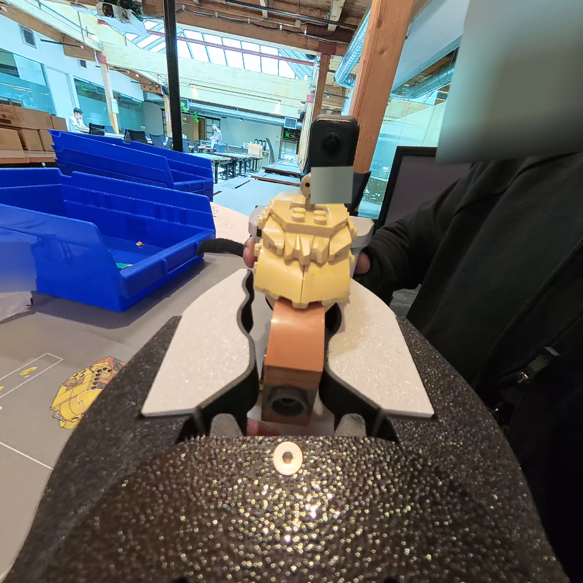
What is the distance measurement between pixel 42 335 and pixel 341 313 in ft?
0.939

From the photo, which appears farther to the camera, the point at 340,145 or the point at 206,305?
the point at 340,145

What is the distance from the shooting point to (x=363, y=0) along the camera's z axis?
375.7 cm

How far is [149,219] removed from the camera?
421 mm

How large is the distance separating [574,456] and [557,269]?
12.7 centimetres

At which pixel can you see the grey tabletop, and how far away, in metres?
(47,331), 0.233 metres

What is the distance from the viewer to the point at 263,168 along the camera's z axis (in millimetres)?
4572

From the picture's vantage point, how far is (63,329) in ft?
0.781

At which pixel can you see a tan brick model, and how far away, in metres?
[302, 261], 0.084 metres

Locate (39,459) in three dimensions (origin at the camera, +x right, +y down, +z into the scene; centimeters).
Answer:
(-14.8, 9.8, 14.3)

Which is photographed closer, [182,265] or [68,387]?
[68,387]

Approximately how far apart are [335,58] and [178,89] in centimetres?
529.8

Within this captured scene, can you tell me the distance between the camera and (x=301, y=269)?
0.085 m

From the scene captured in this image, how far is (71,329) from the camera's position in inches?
9.43

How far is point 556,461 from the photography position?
0.535ft

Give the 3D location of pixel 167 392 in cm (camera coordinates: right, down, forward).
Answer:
(-3.3, 2.7, 6.5)

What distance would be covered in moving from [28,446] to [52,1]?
748.3cm

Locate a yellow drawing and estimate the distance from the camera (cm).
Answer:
(79, 388), 18.6 cm

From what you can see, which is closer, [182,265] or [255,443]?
[255,443]

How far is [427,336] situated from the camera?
0.305m
